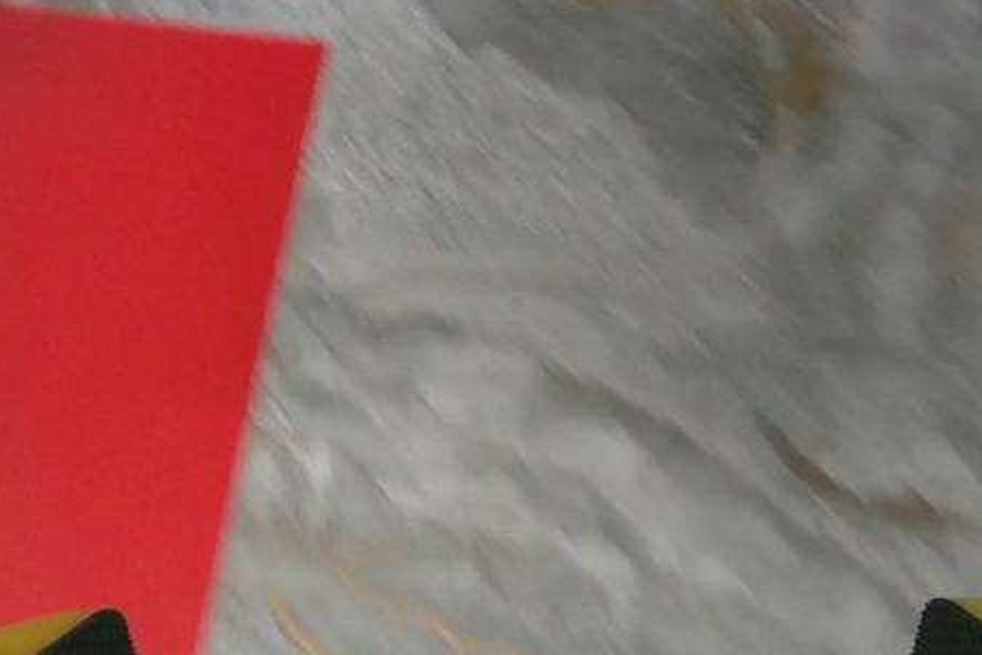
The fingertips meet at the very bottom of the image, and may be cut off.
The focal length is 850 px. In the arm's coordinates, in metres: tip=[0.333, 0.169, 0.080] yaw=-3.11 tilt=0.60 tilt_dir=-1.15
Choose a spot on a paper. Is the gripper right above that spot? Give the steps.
Paper: pixel (22, 349)
Where the gripper would land: (615, 552)
Offset right in the picture: about -0.133 m
Offset up in the picture: about 0.043 m
Picture right, in the arm's axes = (cos(yaw), sin(yaw)) = (cos(-3.11), sin(-3.11)) = (-1.000, -0.032)
Picture up, in the arm's axes = (-sin(yaw), cos(yaw)) = (0.032, -1.000)
Move = offset right * picture right + offset up * picture up = -0.133 * (-1.000, -0.032) + 0.043 * (0.032, -1.000) = (0.134, -0.039) m
New position = tip + move = (0.333, 0.169) + (0.134, -0.039) = (0.467, 0.130) m
Distance to move = sqrt(0.134^2 + (-0.039)^2) = 0.140 m
Lined up (within 0.02 m)? 0.140 >= 0.02, so no
